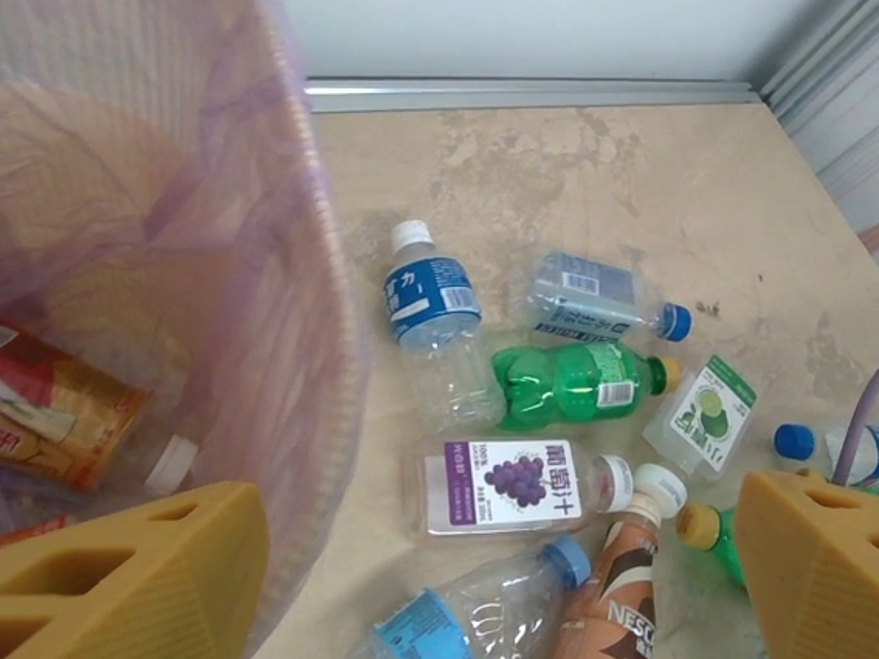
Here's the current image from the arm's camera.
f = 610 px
Quick check: is the hand left or right of the green bottle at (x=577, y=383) in the frame?
left
Getting the bin at (x=171, y=241) to the green bottle means moving it which way on screen, right or left?
right
For the green bottle to reach the bin at (x=171, y=241), which vertical direction in the image does it need to move?
up
gripper goes 0.1 meters forward, fingertips past the bin at (x=171, y=241)? True or false?
false
The bin at (x=171, y=241) is fixed in place. Closer to the camera or farther from it: which way does the green bottle have to go to reach it?
closer
